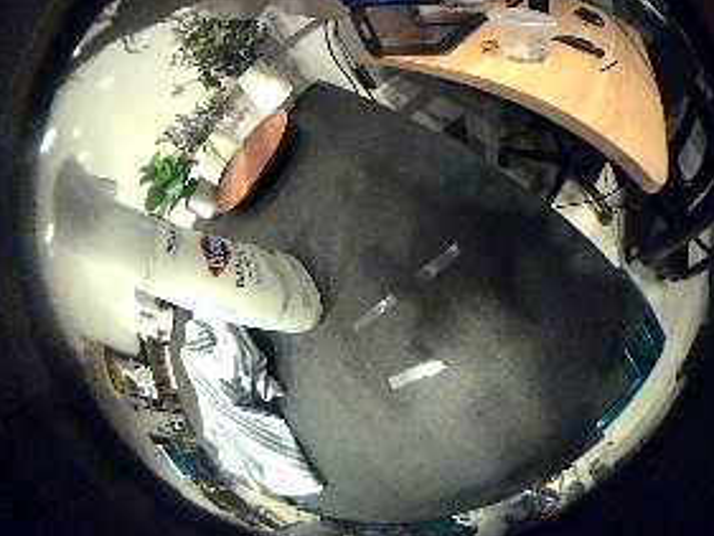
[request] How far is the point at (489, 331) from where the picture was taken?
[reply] 0.126 metres from the camera.
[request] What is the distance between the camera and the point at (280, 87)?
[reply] Roughly 0.315 metres from the viewpoint.
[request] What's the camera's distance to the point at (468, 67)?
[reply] Depth: 0.155 metres.
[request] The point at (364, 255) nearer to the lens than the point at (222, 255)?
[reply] No
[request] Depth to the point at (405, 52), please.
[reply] It's 0.221 metres away.
